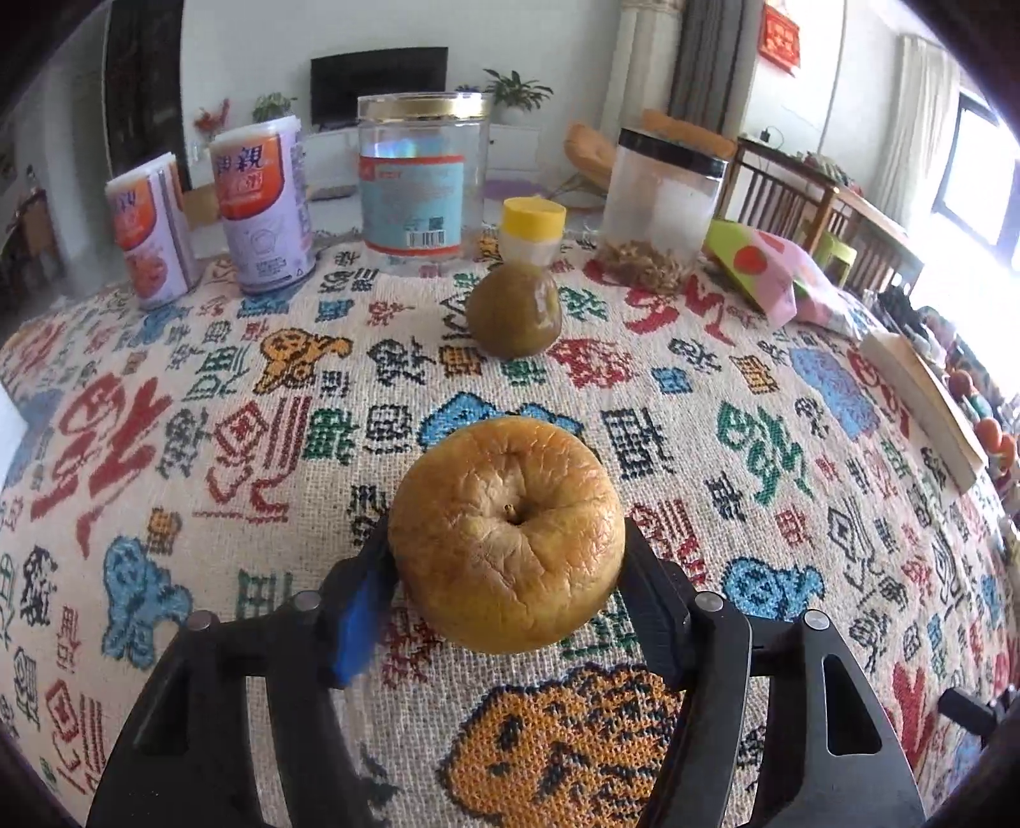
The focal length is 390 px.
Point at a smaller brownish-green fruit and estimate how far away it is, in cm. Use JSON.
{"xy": [515, 317], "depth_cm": 18.0}
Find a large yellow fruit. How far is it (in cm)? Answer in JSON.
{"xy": [508, 518], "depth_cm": 9.4}
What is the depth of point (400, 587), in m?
0.119
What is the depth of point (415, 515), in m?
0.089
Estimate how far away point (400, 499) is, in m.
0.095
